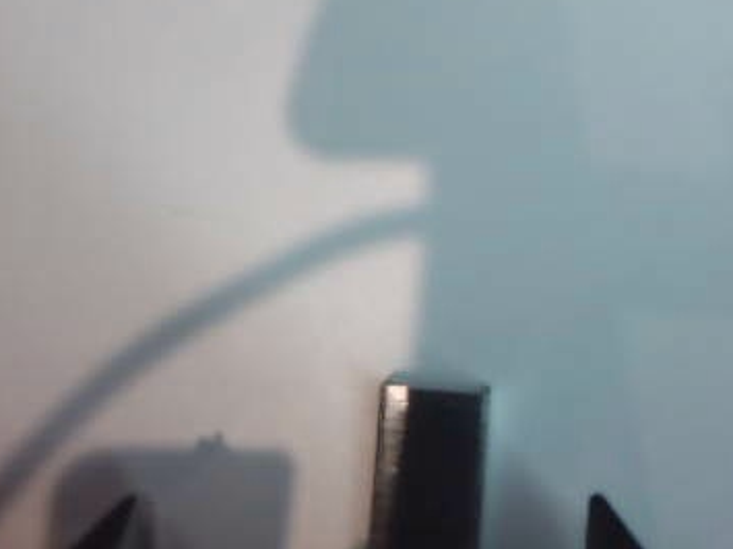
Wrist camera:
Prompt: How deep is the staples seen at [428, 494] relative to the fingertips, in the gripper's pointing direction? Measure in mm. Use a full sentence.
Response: The forward offset of the staples seen at [428, 494] from the gripper's fingertips along the gripper's axis is 10 mm.

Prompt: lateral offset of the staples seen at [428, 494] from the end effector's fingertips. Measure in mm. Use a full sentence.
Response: With respect to the gripper tips, the lateral displacement of the staples seen at [428, 494] is 6 mm right.

